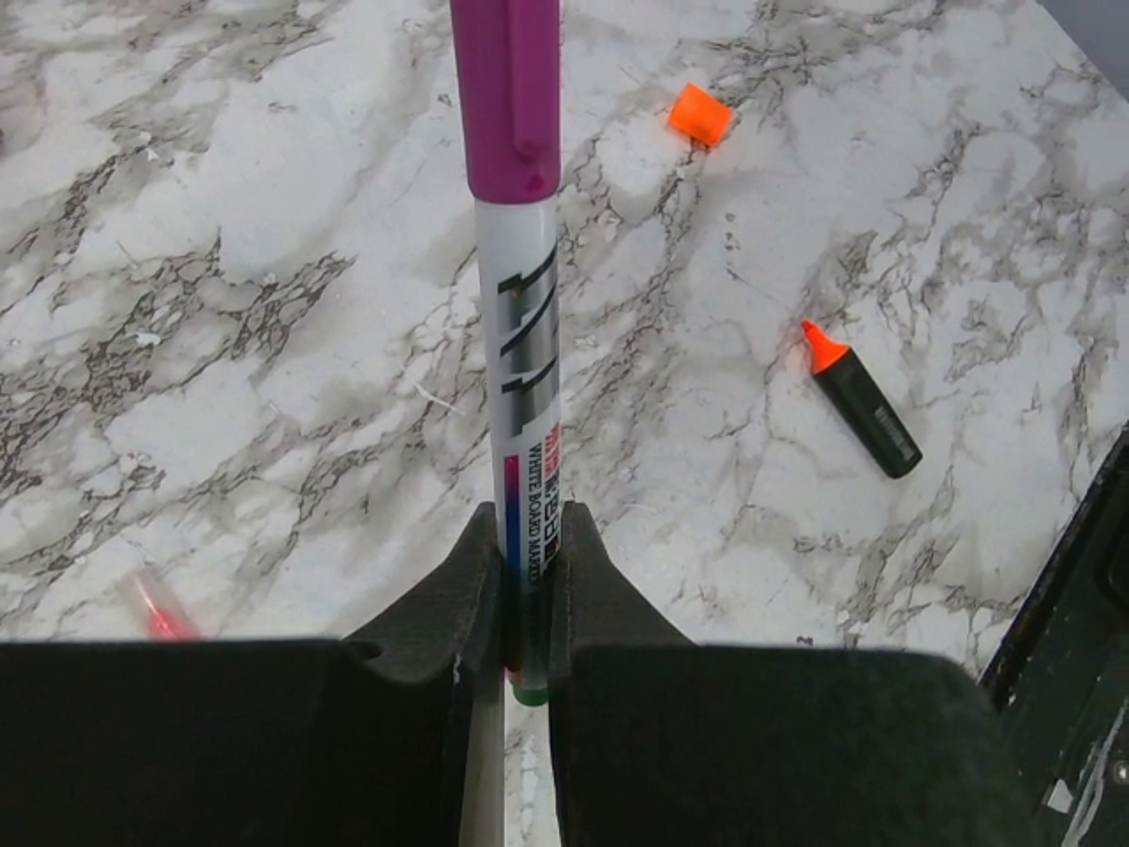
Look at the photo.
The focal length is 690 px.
| Distance (the orange cap seen at column 699, row 115, the purple cap seen at column 507, row 39) | 13.9 inches |
| farthest of the orange cap seen at column 699, row 115 and the purple cap seen at column 507, row 39 | the orange cap |
